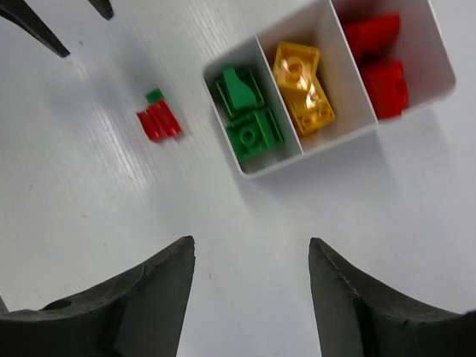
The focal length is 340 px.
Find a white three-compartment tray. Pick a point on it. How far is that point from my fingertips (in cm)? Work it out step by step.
Where the fingertips would meet: pixel (250, 244), depth ≈ 14.9 cm
White three-compartment tray: pixel (315, 26), depth ≈ 25.4 cm
Ahead = object depth - fingertip depth = 25.4 - 14.9 = 10.5 cm
Right of the fingertips ≈ 4.6 cm
Down from the fingertips ≈ -15.4 cm
Straight-line distance = √(ahead² + right² + down²) = √(10.5² + 4.6² + (-15.4)²) = 19.2 cm
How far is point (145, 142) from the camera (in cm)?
32.8
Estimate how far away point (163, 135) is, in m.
0.32
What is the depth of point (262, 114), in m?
0.28
